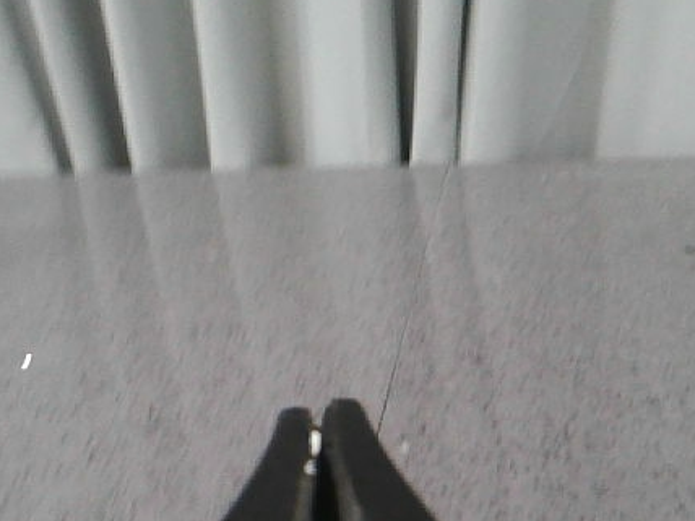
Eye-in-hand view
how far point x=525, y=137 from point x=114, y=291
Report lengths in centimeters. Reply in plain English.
As the crow flies, point x=525, y=137 to point x=114, y=291 is 37.8 centimeters.
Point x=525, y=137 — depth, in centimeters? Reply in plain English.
In camera coordinates, point x=525, y=137 has a depth of 70.7 centimeters.
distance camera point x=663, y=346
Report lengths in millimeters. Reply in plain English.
Measured from the camera, point x=663, y=346 is 422 millimeters away.
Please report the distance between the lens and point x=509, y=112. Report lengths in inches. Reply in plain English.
From where the picture was taken, point x=509, y=112 is about 27.2 inches away.
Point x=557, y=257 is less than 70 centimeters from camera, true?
Yes.
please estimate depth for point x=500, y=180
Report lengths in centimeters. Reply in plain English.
From the lens, point x=500, y=180 is about 66.5 centimeters away.
